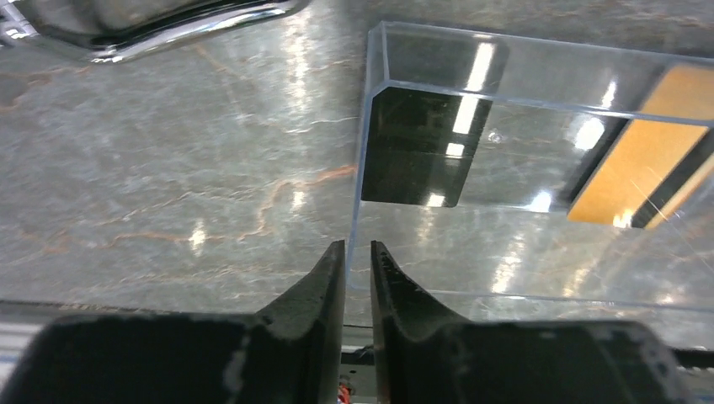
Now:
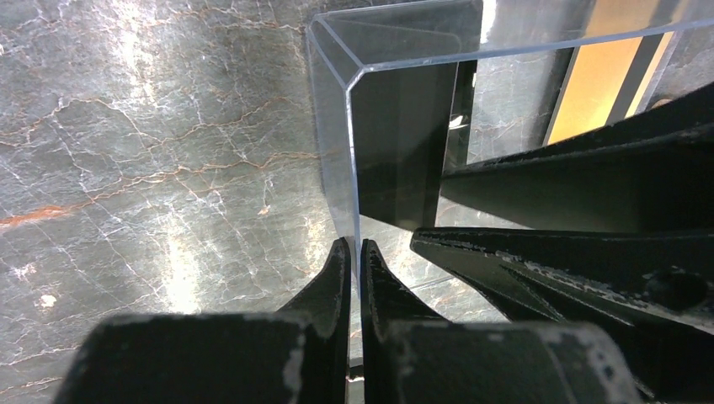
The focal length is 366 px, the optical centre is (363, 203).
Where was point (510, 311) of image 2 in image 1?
moved
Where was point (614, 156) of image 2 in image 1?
moved
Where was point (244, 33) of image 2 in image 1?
[632, 23]
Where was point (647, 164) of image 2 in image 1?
moved
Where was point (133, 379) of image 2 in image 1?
on the gripper
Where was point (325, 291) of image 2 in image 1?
on the gripper
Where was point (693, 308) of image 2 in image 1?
moved
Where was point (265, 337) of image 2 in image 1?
on the gripper
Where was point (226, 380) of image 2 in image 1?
on the gripper
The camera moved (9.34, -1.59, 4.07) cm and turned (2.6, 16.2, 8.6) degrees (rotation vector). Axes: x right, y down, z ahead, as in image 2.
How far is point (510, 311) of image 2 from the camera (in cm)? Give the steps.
Match in image 1: it moved, so can't triangulate
Estimated depth ~ 12.2 cm
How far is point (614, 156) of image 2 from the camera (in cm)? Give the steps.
Match in image 1: it moved, so can't triangulate
Estimated depth ~ 9.9 cm
